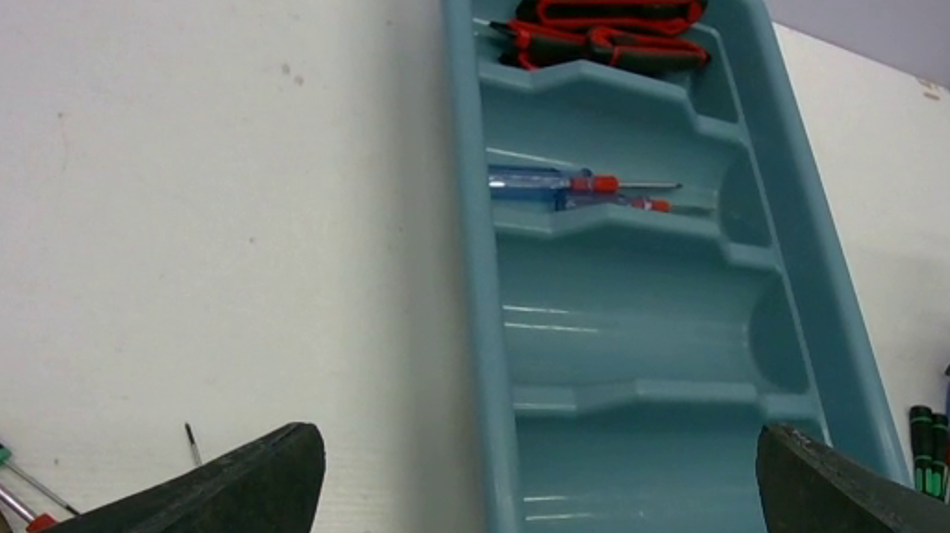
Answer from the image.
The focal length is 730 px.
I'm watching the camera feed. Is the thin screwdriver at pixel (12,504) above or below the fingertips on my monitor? below
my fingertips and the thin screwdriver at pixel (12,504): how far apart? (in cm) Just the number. 30.1
